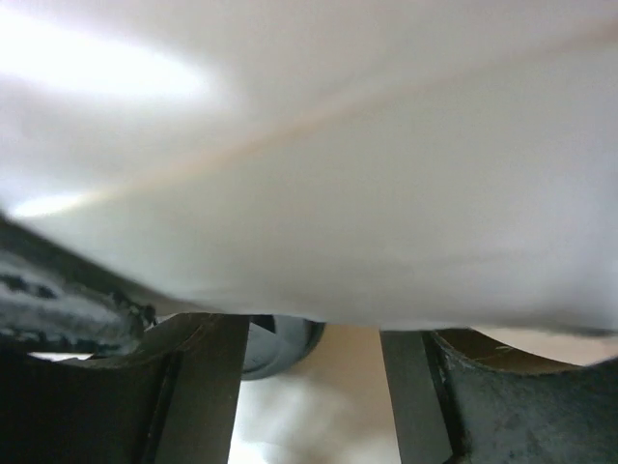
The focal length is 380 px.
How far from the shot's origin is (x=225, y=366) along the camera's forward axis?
10.7cm

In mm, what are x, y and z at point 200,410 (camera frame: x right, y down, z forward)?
(-26, 39, 85)

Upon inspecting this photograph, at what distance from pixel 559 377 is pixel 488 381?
0.012 meters

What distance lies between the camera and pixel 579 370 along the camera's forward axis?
4.0cm

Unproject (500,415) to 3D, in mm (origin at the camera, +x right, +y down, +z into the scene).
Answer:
(27, 26, 55)

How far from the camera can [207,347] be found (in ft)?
0.294

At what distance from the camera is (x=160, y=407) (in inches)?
2.53

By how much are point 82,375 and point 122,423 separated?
0.058 ft

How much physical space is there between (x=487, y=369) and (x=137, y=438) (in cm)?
5.6

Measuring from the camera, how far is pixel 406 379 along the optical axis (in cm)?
10.1

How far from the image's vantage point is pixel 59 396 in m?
0.044

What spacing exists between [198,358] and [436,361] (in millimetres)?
51

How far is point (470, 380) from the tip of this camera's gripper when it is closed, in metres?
0.093

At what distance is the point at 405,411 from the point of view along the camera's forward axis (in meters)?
0.103

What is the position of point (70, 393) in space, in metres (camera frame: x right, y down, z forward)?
(-0.030, 0.019, 0.046)

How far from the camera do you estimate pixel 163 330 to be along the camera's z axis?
9.0 centimetres

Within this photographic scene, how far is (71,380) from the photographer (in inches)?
1.73
